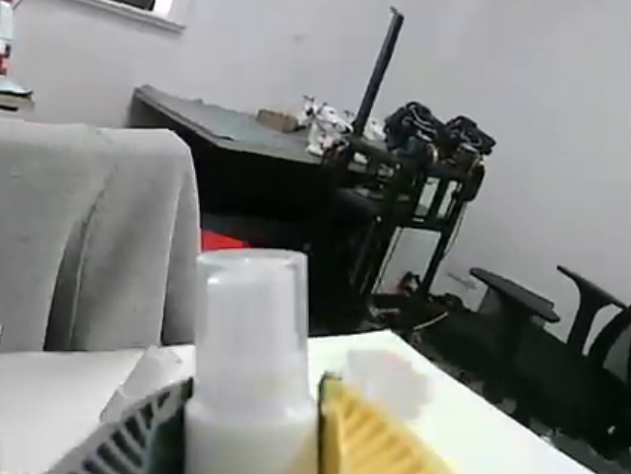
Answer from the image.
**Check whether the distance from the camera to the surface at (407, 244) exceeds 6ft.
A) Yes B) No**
A

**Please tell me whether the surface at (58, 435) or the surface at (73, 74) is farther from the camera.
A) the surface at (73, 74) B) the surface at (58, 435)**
A

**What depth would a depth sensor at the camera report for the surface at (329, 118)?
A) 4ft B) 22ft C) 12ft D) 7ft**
D

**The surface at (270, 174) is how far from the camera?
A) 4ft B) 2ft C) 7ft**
C

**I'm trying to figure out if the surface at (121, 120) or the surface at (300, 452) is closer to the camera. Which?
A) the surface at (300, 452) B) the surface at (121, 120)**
A

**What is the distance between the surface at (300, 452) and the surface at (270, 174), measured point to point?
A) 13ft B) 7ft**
B

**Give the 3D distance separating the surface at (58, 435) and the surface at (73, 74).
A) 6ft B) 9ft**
A

